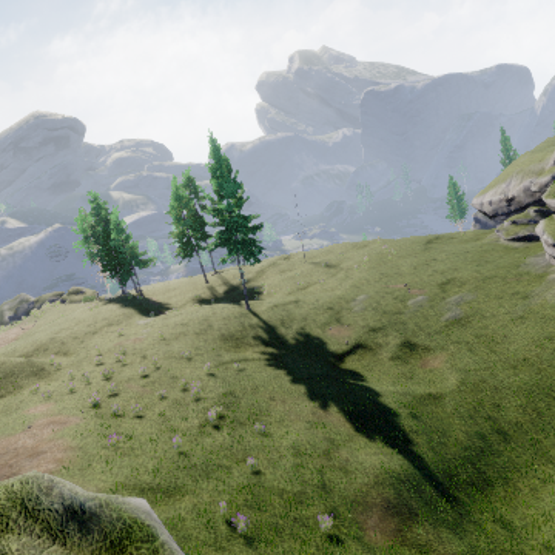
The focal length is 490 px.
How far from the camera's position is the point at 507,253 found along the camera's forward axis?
1700 inches

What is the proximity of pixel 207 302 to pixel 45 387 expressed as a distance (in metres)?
22.1

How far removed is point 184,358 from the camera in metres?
34.8

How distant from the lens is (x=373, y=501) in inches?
848

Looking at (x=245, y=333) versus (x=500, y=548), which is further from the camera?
(x=245, y=333)

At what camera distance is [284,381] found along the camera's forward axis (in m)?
31.7

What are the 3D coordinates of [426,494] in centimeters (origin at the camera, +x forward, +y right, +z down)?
(2237, 634, 934)

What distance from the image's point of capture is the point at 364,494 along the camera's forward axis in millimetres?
21841

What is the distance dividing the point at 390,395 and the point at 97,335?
2622 cm

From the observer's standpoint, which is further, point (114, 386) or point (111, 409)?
point (114, 386)

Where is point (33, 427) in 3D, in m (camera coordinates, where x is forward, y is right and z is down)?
(25.33, -12.75, 7.79)

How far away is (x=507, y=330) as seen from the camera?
1300 inches

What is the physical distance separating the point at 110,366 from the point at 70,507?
33.2m

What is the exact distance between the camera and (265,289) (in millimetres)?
51884

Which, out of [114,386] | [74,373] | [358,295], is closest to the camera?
[114,386]

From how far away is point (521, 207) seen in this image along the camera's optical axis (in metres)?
52.6

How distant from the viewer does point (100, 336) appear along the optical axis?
42.4 metres

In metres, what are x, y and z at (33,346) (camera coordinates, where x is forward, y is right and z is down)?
(42.79, -21.74, 6.07)

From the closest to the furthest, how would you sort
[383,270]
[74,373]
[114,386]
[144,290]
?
[114,386]
[74,373]
[383,270]
[144,290]

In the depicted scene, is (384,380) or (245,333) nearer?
(384,380)

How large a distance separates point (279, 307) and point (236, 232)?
8.02 metres

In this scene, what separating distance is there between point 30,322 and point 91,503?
6636 cm

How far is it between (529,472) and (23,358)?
112ft
